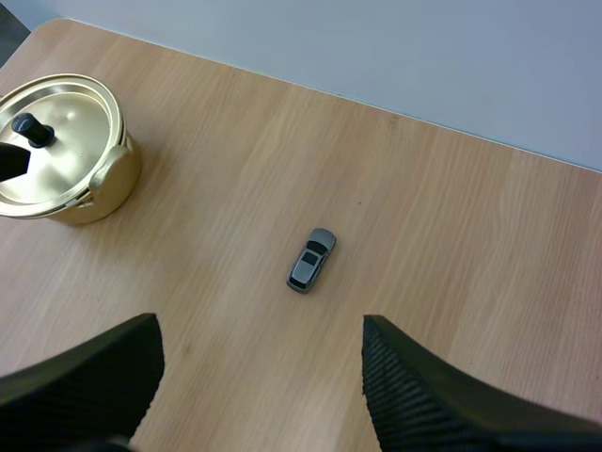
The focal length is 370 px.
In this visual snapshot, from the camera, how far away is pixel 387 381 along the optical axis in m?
0.09

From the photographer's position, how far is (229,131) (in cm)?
44.0

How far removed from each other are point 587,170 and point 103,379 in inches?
17.71

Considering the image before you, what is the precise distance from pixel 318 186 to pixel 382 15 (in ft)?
0.56

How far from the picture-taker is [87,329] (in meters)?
0.38

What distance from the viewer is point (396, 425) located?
8.4 cm

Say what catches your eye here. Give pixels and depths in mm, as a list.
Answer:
- small grey toy car (312, 260): 349 mm

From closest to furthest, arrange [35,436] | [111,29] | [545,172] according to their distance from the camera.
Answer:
[35,436] → [545,172] → [111,29]

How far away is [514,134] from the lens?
1.209ft

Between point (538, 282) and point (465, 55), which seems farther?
point (538, 282)

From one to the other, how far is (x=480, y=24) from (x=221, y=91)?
30.3 cm

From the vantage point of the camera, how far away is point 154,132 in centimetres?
45.3

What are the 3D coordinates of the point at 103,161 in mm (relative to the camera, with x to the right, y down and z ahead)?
(-194, -67, 353)

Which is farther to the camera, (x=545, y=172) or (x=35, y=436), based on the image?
(x=545, y=172)

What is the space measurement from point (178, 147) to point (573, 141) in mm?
421

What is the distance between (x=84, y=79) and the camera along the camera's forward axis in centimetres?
39.5

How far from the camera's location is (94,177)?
349 mm

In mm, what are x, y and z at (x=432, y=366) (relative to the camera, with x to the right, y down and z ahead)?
(28, 30, 80)
